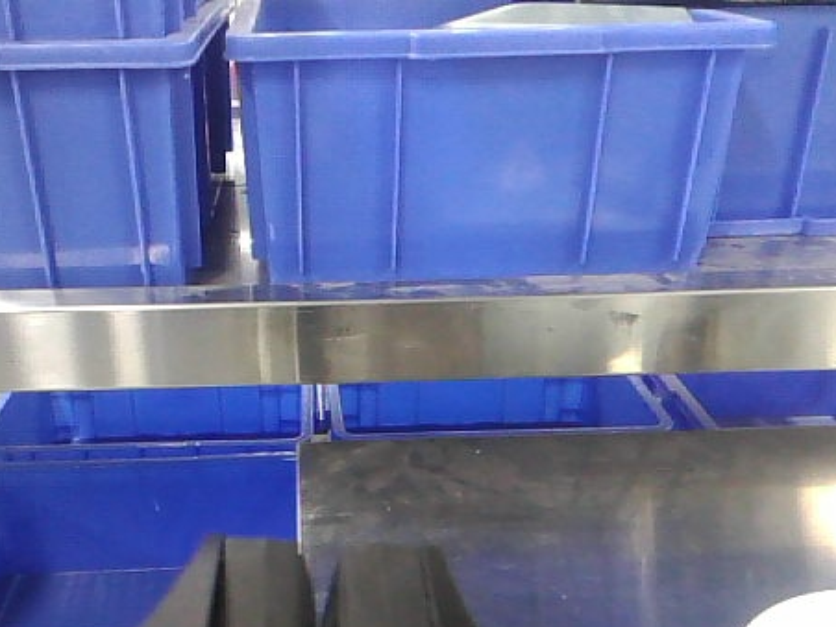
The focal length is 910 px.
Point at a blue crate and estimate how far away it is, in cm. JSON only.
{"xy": [134, 424], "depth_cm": 143.4}
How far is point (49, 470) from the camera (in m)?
1.13
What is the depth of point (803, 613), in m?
0.45
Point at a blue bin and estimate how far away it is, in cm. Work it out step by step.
Position in the image: (420, 152)
Endpoints: (245, 140), (725, 140)
Size in the image = 725 − 245 = 480 px
True size ≈ 32.0 cm
Distance = focal length × true size / size in the image = 910 × 32.0 / 480 = 60.7 cm
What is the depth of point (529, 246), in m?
0.64
